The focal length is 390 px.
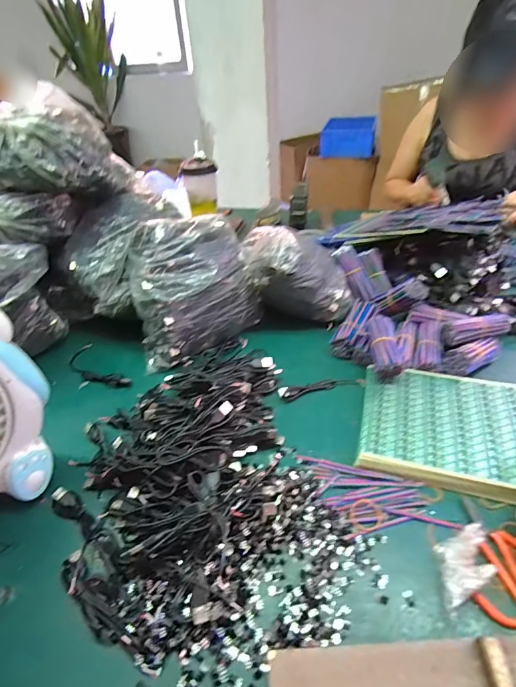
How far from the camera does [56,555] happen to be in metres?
0.40

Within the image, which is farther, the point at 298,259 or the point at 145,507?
the point at 298,259

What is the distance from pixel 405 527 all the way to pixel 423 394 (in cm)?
18.1

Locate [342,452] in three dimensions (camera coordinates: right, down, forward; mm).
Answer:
(105, 136, 485)

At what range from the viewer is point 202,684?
1.044ft

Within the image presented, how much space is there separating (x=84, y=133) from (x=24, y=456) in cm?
45.8

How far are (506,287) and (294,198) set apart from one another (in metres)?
0.47

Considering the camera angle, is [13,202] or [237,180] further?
[237,180]

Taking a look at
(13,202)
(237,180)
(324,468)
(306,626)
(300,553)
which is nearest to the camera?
(306,626)

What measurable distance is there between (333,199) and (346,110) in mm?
515

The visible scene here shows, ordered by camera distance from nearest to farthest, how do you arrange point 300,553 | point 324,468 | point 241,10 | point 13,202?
1. point 300,553
2. point 324,468
3. point 13,202
4. point 241,10

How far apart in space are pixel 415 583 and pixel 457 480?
12.0 cm

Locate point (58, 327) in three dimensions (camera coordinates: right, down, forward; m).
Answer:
(-0.343, -0.027, 0.668)

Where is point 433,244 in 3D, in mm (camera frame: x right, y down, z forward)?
(306, -173, 680)

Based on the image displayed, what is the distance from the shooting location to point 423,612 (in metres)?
0.35

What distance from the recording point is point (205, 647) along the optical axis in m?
0.34

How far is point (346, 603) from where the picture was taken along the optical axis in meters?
0.35

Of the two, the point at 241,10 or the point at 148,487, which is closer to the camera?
the point at 148,487

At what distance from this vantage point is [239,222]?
1021 mm

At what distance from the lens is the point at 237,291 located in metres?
0.63

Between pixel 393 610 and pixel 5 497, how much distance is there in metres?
0.43

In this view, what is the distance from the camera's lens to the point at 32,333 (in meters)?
0.62

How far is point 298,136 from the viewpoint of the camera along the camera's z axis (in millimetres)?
2374
